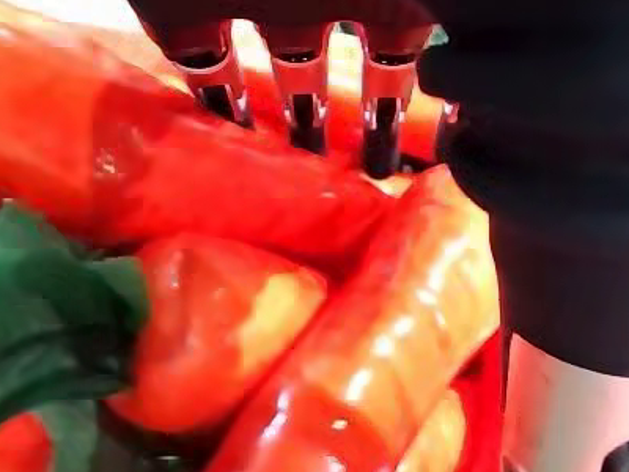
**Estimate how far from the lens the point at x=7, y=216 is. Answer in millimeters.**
Somewhere near 101 mm.

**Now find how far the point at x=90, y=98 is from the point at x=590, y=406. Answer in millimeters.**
About 112 mm.

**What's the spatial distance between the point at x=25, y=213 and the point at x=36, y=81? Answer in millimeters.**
It's about 27 mm.

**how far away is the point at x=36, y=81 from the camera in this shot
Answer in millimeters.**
107 mm.

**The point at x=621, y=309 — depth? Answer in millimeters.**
The point at x=621, y=309 sits about 58 mm away.

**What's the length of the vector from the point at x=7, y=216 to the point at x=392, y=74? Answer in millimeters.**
They're about 85 mm apart.

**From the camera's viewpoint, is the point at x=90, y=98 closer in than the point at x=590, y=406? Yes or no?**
no

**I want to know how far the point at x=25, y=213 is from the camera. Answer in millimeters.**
Roughly 103 mm from the viewpoint.

